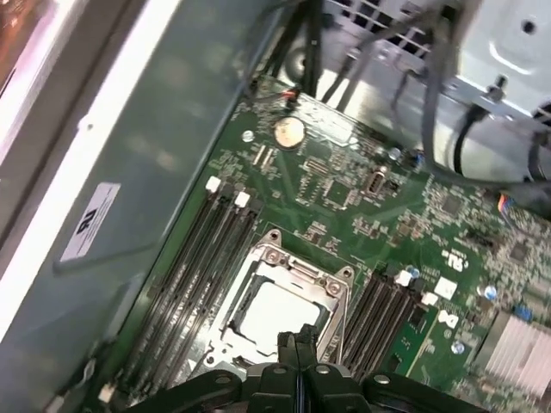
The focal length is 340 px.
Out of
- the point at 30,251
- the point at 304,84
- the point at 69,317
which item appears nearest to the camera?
the point at 30,251

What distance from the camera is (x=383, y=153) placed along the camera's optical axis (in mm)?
236

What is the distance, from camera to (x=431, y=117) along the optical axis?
0.181 m

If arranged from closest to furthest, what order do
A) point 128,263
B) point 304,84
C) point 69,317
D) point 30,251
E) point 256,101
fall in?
point 30,251
point 69,317
point 128,263
point 256,101
point 304,84

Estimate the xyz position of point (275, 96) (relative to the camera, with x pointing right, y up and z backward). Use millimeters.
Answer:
(1, 73, -218)

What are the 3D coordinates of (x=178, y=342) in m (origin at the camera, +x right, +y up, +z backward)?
(-0.065, -0.089, -0.230)

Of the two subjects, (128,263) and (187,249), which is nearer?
(128,263)

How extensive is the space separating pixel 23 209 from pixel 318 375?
0.306 feet

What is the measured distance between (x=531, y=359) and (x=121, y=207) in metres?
0.273

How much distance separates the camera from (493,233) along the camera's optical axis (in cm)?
23.8

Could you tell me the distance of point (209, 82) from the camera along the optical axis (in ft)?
0.556

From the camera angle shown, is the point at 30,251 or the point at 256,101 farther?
the point at 256,101

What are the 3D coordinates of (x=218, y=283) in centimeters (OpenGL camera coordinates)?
(-3.8, -4.9, -23.0)

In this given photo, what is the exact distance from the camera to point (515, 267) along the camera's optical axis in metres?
0.238

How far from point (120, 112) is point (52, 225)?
0.031m

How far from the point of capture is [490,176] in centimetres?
25.2

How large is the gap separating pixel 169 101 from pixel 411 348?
0.642 feet

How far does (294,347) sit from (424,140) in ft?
0.451

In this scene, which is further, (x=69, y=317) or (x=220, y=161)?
(x=220, y=161)

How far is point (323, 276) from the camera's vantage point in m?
0.230

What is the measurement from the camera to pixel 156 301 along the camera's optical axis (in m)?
0.229

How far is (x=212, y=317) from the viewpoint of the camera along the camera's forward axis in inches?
9.07

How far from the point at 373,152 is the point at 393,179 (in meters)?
0.023
